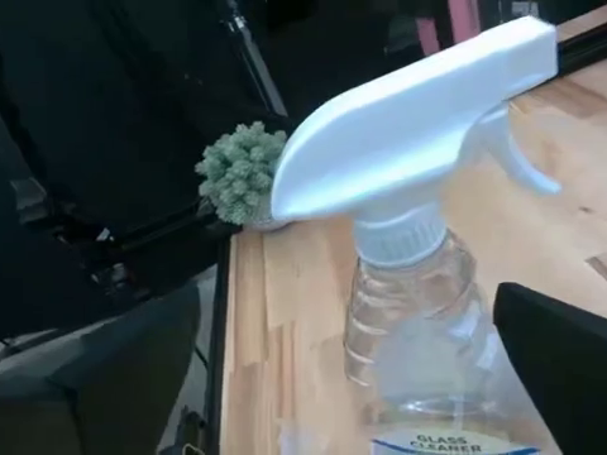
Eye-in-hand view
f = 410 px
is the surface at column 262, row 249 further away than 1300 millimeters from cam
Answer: No
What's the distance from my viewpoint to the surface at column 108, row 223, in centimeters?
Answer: Around 70.9 centimeters
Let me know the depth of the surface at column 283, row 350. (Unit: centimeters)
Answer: Around 41.9 centimeters
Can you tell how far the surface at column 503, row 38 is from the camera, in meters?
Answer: Around 0.110 meters
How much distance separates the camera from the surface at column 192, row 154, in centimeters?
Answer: Around 63.4 centimeters
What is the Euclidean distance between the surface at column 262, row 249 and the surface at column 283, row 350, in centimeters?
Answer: Around 18.4 centimeters
